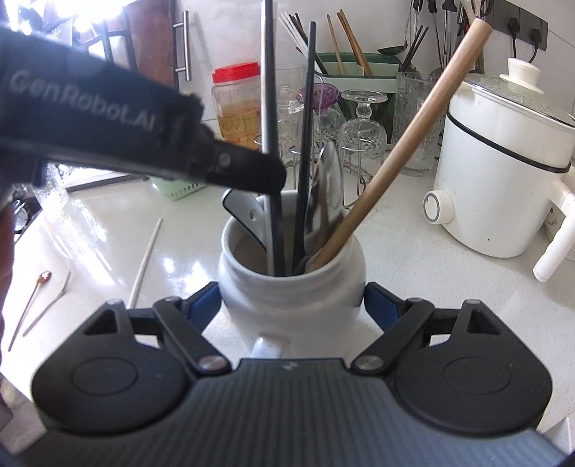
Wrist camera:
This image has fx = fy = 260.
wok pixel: Not in frame.
jar pixel: <292, 284>
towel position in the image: Not found.
